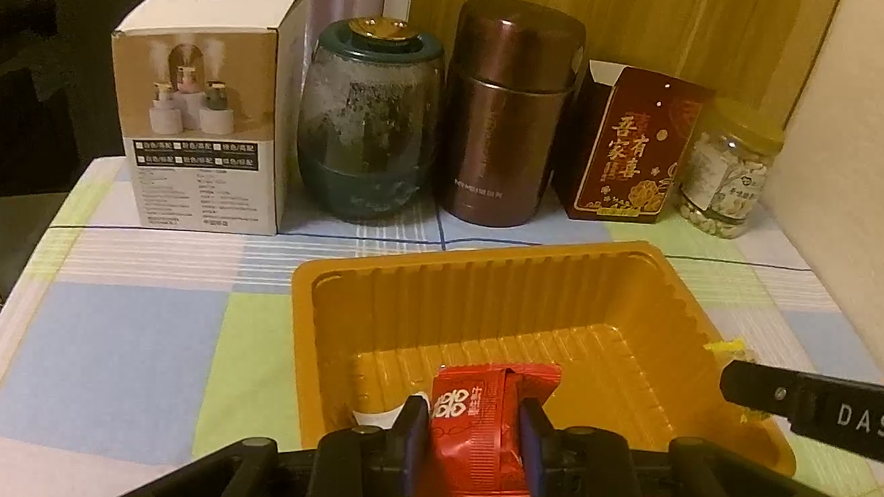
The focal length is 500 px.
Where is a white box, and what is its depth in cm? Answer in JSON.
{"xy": [207, 69], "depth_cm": 29.6}
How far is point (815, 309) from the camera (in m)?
0.482
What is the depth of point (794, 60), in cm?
49.8
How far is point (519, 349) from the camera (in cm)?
37.1
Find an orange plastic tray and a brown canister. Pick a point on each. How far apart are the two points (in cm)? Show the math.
Orange plastic tray: pixel (606, 311), depth ≈ 39.6 cm
Brown canister: pixel (516, 60), depth ≈ 37.3 cm
Difference in the image plane ≈ 21.5 cm
Depth difference = 39.6 − 37.3 = 2.3 cm
Straight-line distance = √(difference in the image plane² + depth difference²) = √(21.5² + 2.3²) = 21.6 cm
